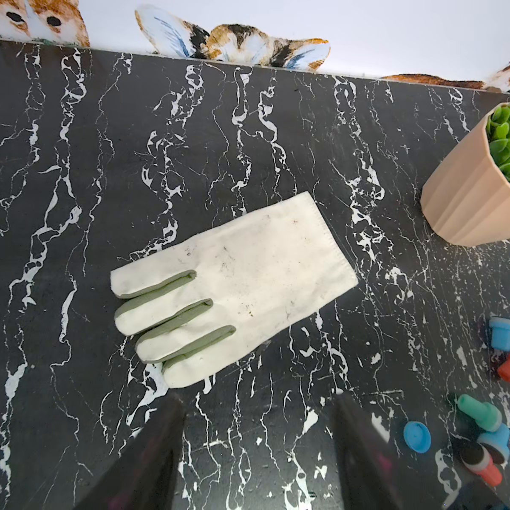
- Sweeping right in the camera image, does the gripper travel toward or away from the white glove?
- Away from.
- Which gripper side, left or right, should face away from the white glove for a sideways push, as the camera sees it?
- Right.
